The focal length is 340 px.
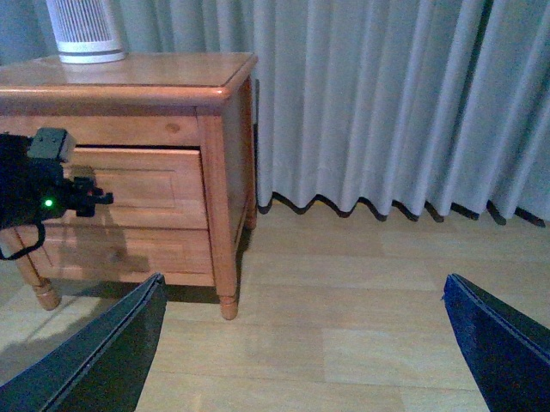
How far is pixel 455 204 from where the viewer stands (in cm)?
118.8

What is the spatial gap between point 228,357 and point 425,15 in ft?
2.943

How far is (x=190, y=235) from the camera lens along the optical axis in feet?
1.982

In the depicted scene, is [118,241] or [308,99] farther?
[308,99]

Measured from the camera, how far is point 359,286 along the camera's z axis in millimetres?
864

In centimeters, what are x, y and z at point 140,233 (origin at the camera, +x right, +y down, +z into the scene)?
(-24.0, 4.1, 60.7)

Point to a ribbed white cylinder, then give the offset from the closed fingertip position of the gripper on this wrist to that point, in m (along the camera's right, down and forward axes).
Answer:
(84, 29), offset (-0.370, -0.366, 0.543)

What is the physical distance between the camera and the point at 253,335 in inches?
28.82

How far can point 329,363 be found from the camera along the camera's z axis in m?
0.674

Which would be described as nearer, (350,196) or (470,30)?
(470,30)

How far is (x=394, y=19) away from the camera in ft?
2.644

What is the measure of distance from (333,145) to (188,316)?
0.628m

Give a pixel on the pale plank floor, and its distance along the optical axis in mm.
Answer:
(344, 344), 712 mm

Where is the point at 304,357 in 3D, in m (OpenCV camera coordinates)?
(0.059, 0.297, 0.685)

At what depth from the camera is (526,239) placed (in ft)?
3.438

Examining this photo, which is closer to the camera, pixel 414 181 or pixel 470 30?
pixel 470 30

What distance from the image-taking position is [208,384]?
2.079ft

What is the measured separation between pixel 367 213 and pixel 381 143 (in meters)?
0.259

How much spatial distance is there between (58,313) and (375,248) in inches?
32.77
